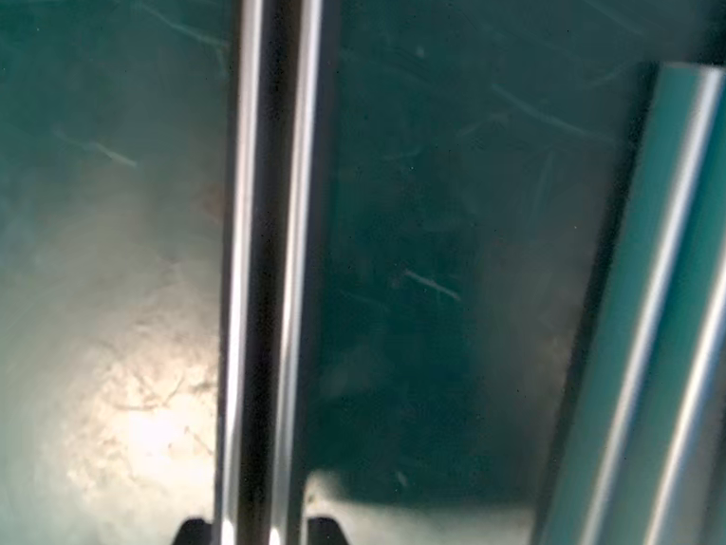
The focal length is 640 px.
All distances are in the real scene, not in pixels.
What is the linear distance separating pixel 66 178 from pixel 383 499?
0.234 ft

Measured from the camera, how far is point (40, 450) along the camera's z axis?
0.109 m

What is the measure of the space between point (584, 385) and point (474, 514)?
0.087 ft

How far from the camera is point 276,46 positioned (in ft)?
0.285

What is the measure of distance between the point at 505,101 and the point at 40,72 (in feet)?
0.228

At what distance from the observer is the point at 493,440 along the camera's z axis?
0.107 m

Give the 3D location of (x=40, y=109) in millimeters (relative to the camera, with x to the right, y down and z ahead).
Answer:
(-51, -24, 92)

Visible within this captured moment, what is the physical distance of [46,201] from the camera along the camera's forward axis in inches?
3.79

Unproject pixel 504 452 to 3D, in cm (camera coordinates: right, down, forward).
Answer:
(2.0, 2.5, 10.8)

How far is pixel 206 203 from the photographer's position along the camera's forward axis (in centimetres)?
9.7

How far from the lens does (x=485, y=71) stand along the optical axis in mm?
91

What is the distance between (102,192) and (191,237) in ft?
0.052

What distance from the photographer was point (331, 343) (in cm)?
10.3

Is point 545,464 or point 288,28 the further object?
point 545,464

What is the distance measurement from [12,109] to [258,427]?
62 mm

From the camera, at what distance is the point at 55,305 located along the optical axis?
0.101 m

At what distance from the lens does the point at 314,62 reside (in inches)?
3.43

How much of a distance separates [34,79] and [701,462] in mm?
115

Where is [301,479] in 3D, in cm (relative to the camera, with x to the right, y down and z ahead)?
(-1.1, 3.1, 10.7)
